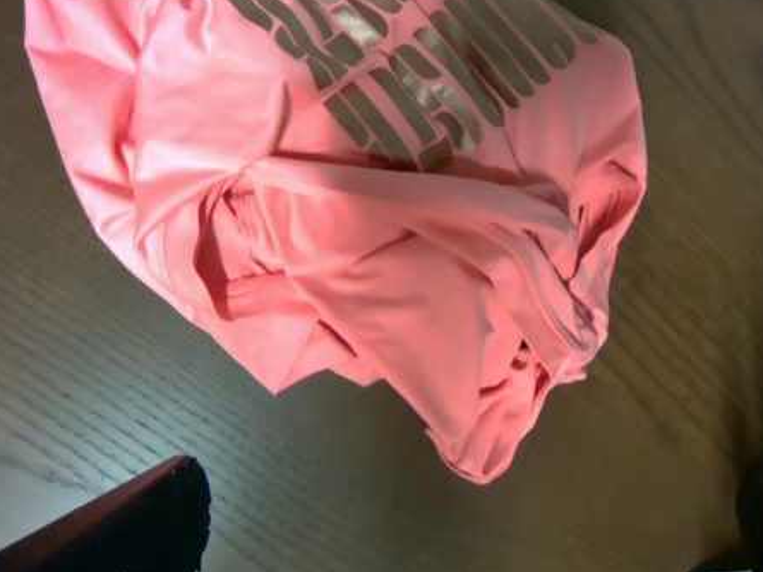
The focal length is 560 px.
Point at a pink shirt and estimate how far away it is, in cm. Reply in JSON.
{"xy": [352, 139], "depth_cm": 26.0}
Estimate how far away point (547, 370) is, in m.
0.28
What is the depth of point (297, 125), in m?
0.26
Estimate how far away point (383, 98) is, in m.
0.26
